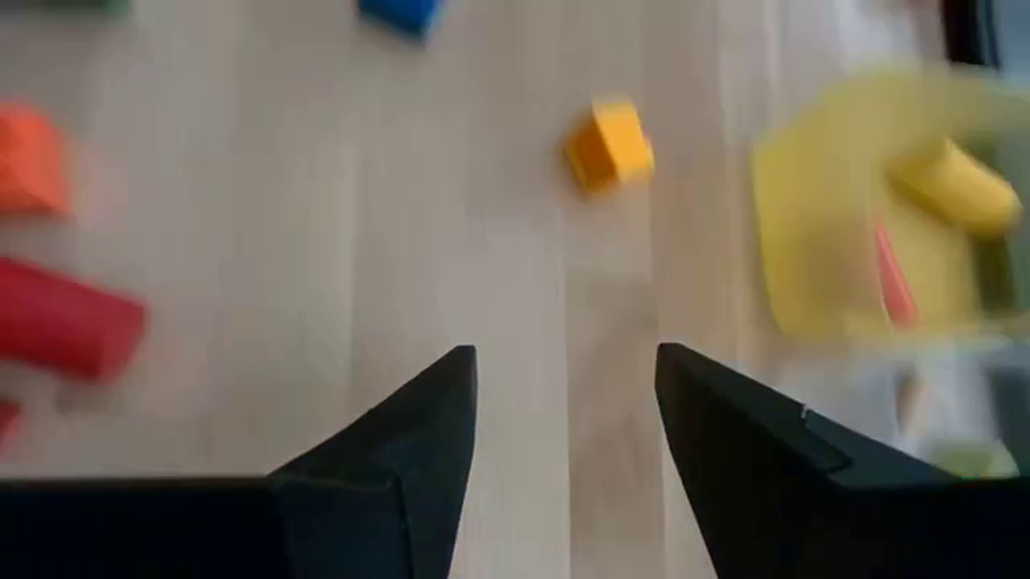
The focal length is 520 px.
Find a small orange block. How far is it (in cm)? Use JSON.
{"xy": [34, 171], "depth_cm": 16.6}
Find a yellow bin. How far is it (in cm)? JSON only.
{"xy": [892, 110], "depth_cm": 27.8}
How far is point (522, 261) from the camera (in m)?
0.233
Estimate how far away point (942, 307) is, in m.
0.315
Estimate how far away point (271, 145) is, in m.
0.205
